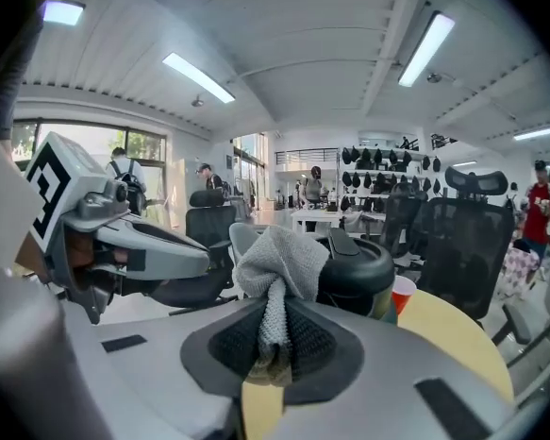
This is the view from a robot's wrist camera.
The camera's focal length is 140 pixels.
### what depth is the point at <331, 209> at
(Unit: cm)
198.6 centimeters

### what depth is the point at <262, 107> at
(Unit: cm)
233.6 centimeters

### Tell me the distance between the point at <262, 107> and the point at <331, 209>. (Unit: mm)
2283 millimeters

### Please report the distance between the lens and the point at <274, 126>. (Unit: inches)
122.6 inches

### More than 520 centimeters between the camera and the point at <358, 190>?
No

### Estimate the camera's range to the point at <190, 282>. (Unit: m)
0.863 meters

